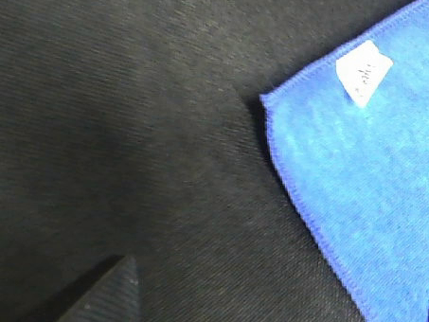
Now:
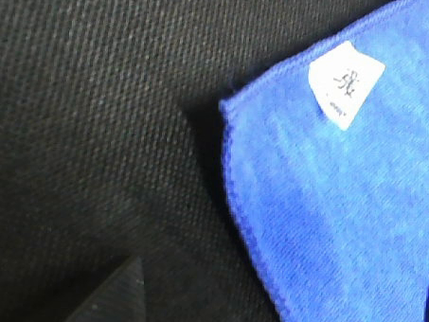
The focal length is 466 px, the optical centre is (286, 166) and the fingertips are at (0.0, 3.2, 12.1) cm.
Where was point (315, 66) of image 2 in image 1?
[341, 63]
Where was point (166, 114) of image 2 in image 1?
[233, 106]
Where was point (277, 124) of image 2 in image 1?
[313, 107]
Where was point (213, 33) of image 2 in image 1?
[265, 48]
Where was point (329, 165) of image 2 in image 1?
[355, 134]
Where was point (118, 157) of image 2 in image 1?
[205, 135]
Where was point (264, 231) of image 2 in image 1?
[303, 182]
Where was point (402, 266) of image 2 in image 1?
[423, 211]
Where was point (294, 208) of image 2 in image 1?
[327, 166]
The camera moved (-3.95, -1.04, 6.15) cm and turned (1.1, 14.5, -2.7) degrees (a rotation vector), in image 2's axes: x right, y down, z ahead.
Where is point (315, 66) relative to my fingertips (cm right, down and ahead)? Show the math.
In image 1: (341, 63)
Lens distortion: small
With the camera's turn undone = (341, 63) rotated by (-1.1, -14.5, 2.7) degrees = (227, 72)
Parallax in x = 227 - 315 = -88 px
Pixels from centre = 227 - 286 = -59 px
Depth = (focal length * move right - pixels from centre * move ahead) / parallax = (466 * (-3.95) - (-59) * 6.15) / (-88) = (-1840.7 - (-362.85)) / (-88) = -1477.85 / (-88) = 16.8 cm
Right of the camera = (x - centre x) * depth / focal length = (315 - 286) * 16.8 / 466 = 1.0 cm
Down from the camera = (y - centre y) * depth / focal length = (66 - 166) * 16.8 / 466 = -3.6 cm
From the fingertips = (right, down, depth) - fingertips = (1.0, -3.6, 16.8) - (0.0, 3.2, 12.1) = (1.0, -6.8, 4.7) cm
Between the fingers? no
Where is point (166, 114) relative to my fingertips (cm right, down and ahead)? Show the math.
In image 1: (233, 106)
Lens distortion: small
With the camera's turn undone = (233, 106) rotated by (-1.1, -14.5, 2.7) degrees = (111, 106)
Parallax in x = 111 - 166 = -55 px
Pixels from centre = 111 - 286 = -175 px
Depth = (focal length * move right - pixels from centre * move ahead) / parallax = (466 * (-3.95) - (-175) * 6.15) / (-55) = (-1840.7 - (-1076.25)) / (-55) = -764.45 / (-55) = 13.9 cm
Right of the camera = (x - centre x) * depth / focal length = (166 - 286) * 13.9 / 466 = -3.6 cm
Down from the camera = (y - centre y) * depth / focal length = (114 - 166) * 13.9 / 466 = -1.6 cm
From the fingertips = (right, down, depth) - fingertips = (-3.6, -1.6, 13.9) - (0.0, 3.2, 12.1) = (-3.6, -4.8, 1.8) cm
Between the fingers? no
